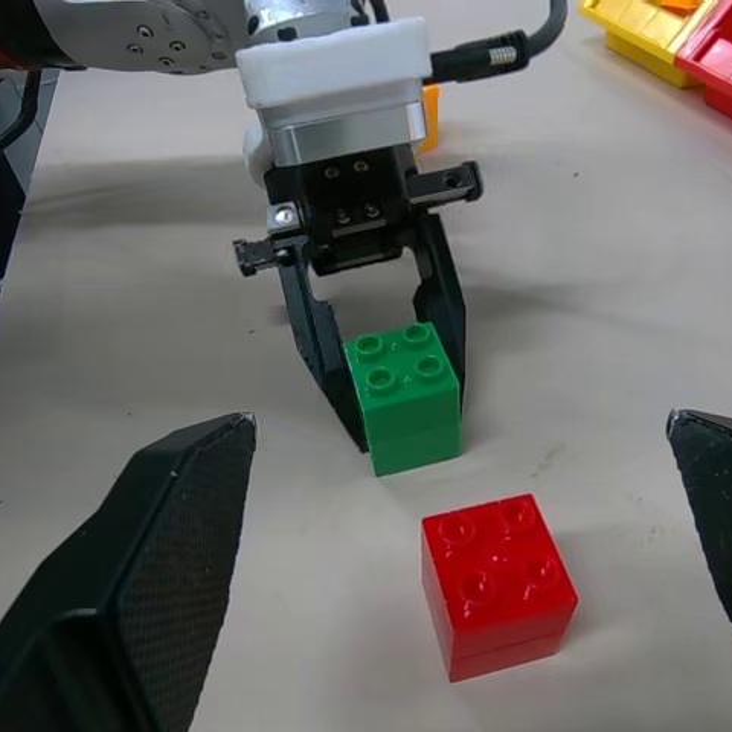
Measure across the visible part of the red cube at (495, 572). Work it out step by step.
Actual span ≈ 4.5 cm
Endpoints: (477, 506), (520, 663)
Span in the image = √((520 − 477)² + (663 − 506)²) = 163 px
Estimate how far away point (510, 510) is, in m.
0.163
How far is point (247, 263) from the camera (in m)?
0.234
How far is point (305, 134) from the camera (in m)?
0.163
